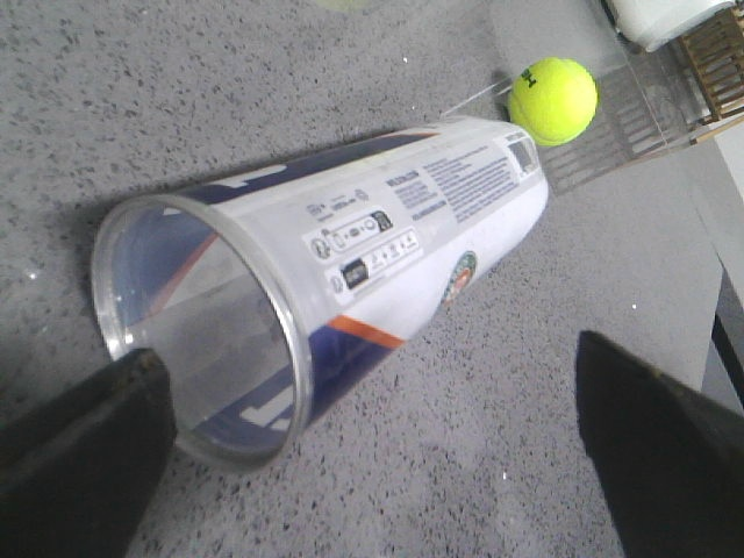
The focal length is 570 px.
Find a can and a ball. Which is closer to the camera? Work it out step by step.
Can: at (272, 281), depth ≈ 12.3 cm
Ball: at (553, 98), depth ≈ 41.7 cm
Compare the depths: 12.3 < 41.7
Closer to the camera: can
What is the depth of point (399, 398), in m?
0.248
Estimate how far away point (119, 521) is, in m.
0.097
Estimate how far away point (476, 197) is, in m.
0.214
